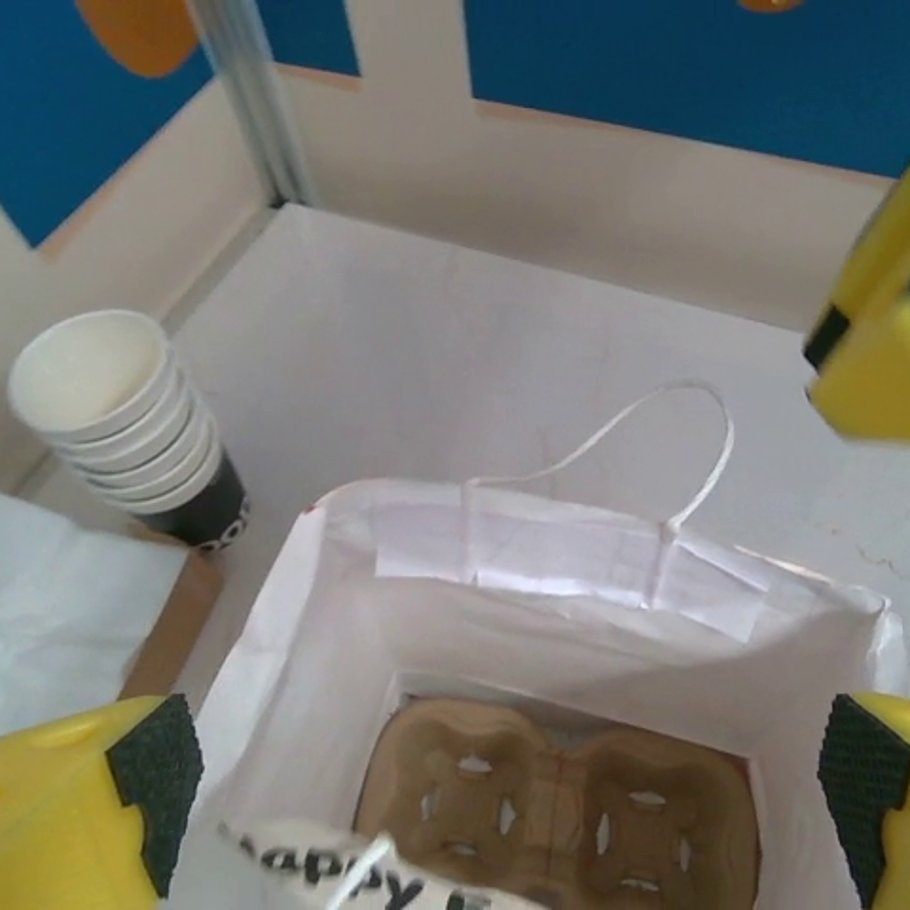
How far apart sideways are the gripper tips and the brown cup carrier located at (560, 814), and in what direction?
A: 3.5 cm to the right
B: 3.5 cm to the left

A

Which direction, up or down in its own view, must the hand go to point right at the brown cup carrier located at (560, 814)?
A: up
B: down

B

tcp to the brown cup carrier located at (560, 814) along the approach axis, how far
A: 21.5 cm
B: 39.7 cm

A

